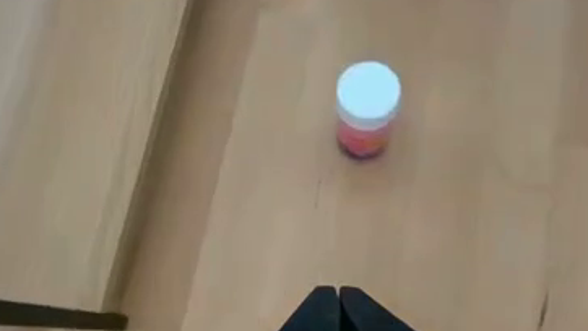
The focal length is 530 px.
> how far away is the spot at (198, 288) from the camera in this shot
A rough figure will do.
368 mm.
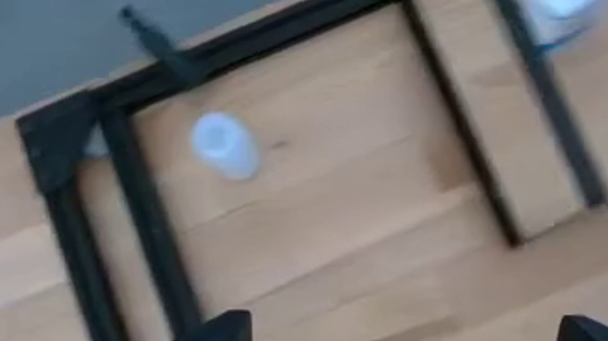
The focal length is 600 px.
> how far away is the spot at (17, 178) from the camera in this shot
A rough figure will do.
474 mm.
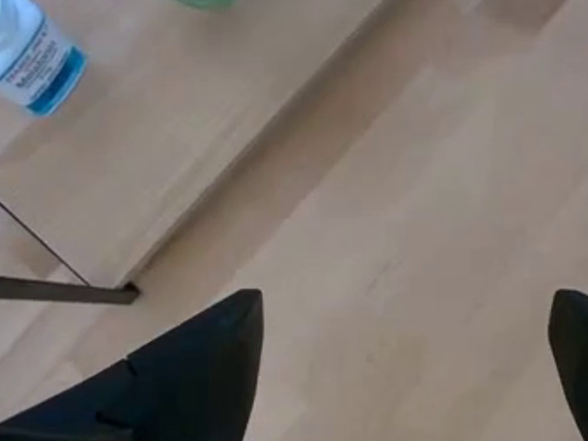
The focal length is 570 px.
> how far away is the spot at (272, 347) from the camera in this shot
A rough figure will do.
382 mm.
